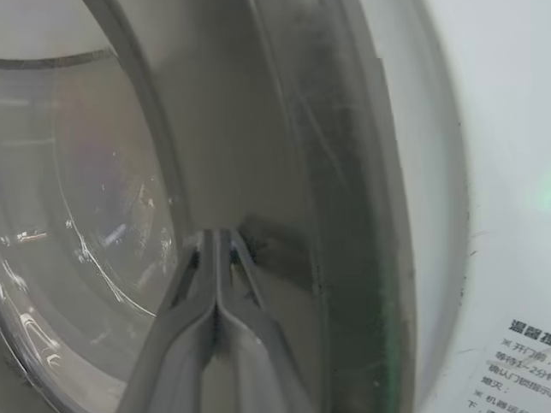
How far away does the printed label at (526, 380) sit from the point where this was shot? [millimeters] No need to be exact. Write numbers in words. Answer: one hundred sixty-six millimetres
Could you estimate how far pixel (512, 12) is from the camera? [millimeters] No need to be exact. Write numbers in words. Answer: one hundred thirty-two millimetres
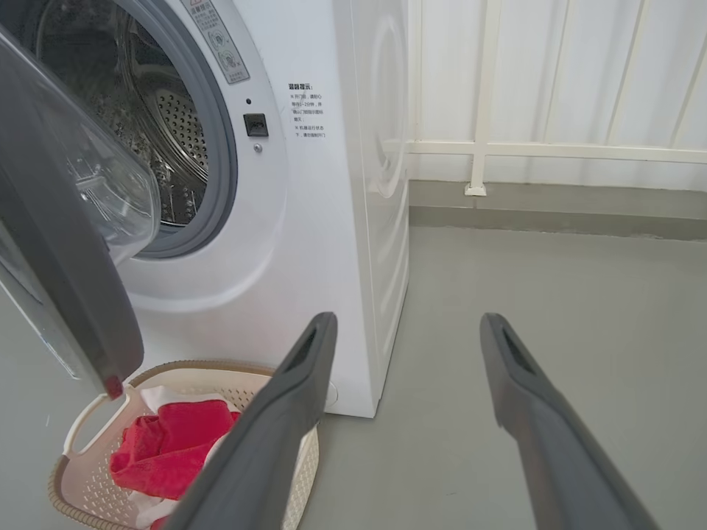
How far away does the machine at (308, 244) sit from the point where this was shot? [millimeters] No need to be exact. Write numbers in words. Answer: four hundred ten millimetres
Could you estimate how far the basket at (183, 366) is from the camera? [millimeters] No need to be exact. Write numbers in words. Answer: five hundred fifty-two millimetres
